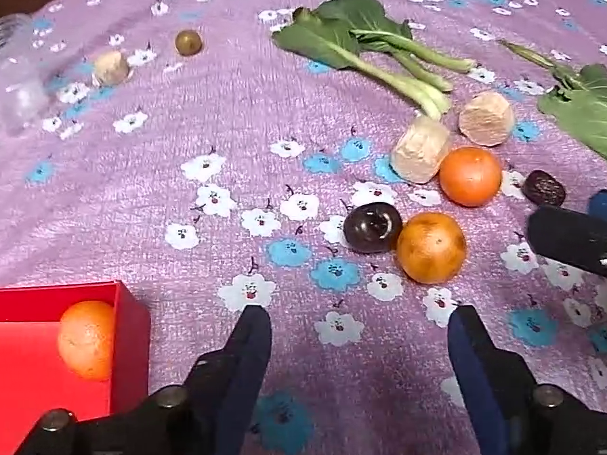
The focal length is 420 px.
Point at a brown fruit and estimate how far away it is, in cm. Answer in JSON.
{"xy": [187, 41], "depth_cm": 32.2}
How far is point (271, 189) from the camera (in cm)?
23.2
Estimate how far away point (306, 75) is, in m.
0.307
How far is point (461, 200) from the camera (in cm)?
22.0
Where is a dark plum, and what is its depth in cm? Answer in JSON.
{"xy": [372, 229], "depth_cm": 19.5}
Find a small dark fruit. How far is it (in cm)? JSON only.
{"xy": [542, 187], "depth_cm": 22.6}
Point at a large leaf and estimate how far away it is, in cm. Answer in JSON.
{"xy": [606, 118], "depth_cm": 27.2}
